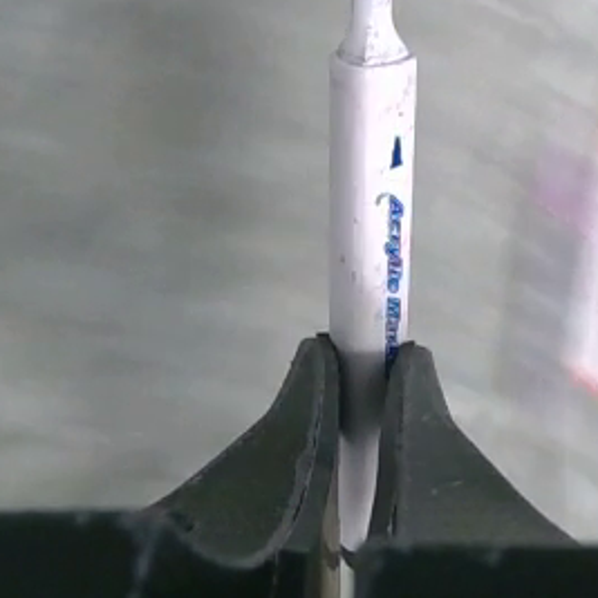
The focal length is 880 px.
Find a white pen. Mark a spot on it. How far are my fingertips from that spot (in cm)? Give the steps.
Where the fingertips would meet: pixel (378, 363), depth ≈ 14.9 cm
White pen: pixel (375, 68), depth ≈ 11.9 cm
Forward = object depth − fingertip depth = 11.9 − 14.9 = -3.0 cm
Right of the fingertips ≈ 0.1 cm
Down from the fingertips ≈ -4.3 cm
Distance = √(forward² + right² + down²) = √((-3.0)² + 0.1² + (-4.3)²) = 5.2 cm
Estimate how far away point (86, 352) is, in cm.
23.0
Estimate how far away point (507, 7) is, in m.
0.28
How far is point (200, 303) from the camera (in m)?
0.25
